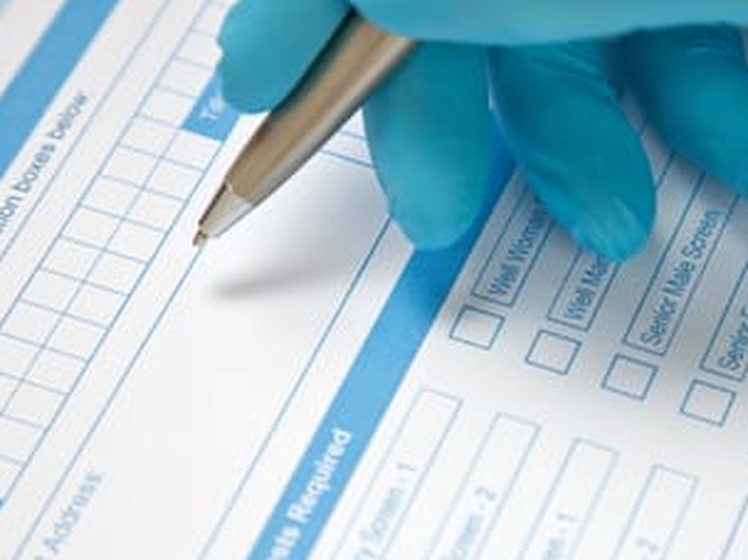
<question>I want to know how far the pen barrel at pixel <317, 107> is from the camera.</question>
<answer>About 43.3 centimetres.</answer>
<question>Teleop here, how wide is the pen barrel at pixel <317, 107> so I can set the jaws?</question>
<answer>Approximately 1.0 centimetres.</answer>
